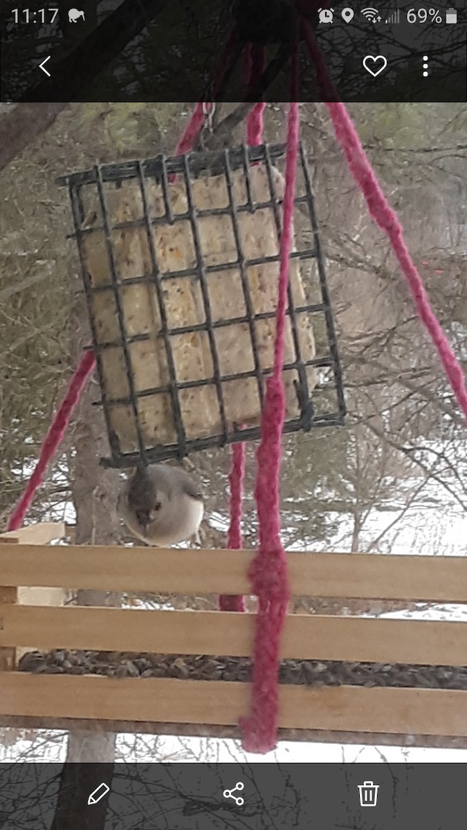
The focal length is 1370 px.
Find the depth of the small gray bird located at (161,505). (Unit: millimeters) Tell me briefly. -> The camera is separated from the small gray bird located at (161,505) by 709mm.
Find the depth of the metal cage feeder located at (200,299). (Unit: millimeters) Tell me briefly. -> The camera is separated from the metal cage feeder located at (200,299) by 643mm.
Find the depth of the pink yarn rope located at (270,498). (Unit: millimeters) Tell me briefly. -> The camera is separated from the pink yarn rope located at (270,498) by 578mm.
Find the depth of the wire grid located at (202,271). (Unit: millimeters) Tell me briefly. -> The camera is separated from the wire grid located at (202,271) by 633mm.
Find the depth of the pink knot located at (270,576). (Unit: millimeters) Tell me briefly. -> The camera is separated from the pink knot located at (270,576) by 564mm.
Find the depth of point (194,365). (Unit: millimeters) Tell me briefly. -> The camera is separated from point (194,365) by 641mm.
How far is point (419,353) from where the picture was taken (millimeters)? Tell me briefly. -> From where the picture was taken, point (419,353) is about 840mm away.
